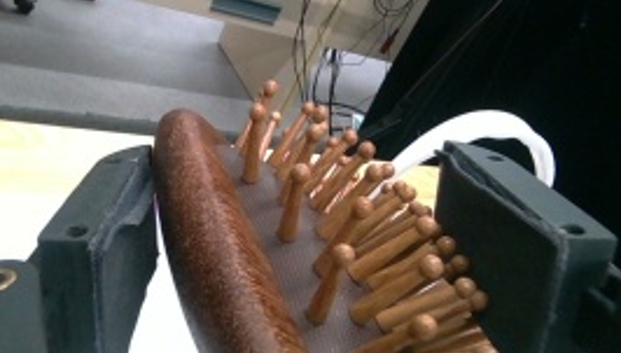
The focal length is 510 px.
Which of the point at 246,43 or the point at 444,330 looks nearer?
the point at 444,330

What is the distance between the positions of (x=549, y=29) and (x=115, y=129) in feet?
3.807

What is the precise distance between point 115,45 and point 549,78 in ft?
4.332

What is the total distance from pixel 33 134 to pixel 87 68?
1.295 metres

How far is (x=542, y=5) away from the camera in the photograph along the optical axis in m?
1.319

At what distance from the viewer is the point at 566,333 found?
0.078 metres

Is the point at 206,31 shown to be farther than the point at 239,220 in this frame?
Yes

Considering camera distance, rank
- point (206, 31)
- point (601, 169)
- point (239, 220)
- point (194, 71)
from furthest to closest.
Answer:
point (206, 31) → point (194, 71) → point (601, 169) → point (239, 220)

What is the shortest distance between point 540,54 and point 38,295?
5.018 feet

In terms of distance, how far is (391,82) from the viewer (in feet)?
4.795

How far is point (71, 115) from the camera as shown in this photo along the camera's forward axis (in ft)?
4.164

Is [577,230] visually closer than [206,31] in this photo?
Yes

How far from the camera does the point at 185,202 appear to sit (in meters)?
0.074

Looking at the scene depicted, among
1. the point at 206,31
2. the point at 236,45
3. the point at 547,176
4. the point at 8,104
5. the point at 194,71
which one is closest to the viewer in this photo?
the point at 547,176

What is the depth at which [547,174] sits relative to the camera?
0.656 ft

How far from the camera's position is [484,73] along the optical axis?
1401 mm

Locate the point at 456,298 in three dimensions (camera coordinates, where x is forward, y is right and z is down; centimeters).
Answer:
(8.4, 2.2, 1.9)

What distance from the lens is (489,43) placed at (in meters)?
1.337

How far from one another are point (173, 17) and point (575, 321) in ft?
7.065

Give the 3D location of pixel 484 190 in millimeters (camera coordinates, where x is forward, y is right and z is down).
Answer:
(88, 28, 2)

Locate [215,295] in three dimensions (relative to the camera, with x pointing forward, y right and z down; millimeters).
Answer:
(64, -12, 15)

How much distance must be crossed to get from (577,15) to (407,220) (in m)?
1.465

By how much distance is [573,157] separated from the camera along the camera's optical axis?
1.348 m
